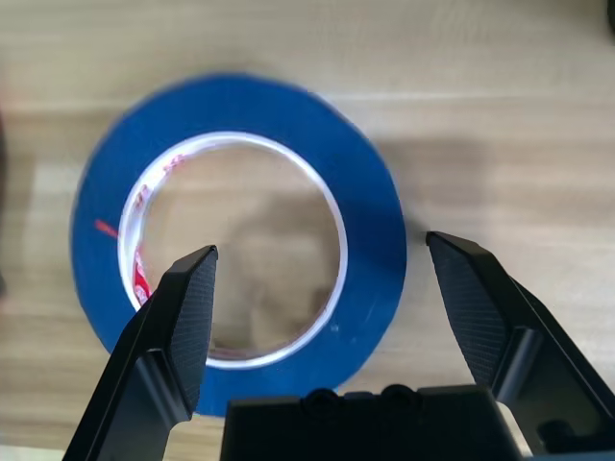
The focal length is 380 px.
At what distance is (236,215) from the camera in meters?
0.153

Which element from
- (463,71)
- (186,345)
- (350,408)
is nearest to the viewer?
(350,408)

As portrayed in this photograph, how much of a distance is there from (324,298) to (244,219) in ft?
0.148

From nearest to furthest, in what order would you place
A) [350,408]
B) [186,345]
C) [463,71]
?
[350,408] < [186,345] < [463,71]

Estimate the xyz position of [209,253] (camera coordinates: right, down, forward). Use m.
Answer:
(-0.031, 0.007, 0.126)

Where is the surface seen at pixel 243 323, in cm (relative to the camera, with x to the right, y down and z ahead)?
(-2.4, 3.8, 15.6)

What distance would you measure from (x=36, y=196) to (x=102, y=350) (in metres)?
0.072

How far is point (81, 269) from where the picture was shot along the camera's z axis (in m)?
0.154

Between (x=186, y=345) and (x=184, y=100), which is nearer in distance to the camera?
(x=186, y=345)

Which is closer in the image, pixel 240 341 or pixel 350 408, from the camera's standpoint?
pixel 350 408

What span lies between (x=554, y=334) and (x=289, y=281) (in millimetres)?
95

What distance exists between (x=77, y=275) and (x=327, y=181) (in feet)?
0.358

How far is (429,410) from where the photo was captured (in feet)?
0.204

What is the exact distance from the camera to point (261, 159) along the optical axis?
0.149 meters

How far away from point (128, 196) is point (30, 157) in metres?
0.051

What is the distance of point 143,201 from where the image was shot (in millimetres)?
153

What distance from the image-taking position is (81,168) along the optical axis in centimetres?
15.7

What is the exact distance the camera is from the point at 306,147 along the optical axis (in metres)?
0.140

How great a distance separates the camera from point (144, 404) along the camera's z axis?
7.9cm

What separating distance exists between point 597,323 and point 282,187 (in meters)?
0.129

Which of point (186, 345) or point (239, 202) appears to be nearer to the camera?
point (186, 345)

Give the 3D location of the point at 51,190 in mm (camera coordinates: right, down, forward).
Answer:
(-107, -17, 159)

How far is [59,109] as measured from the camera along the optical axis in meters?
0.155
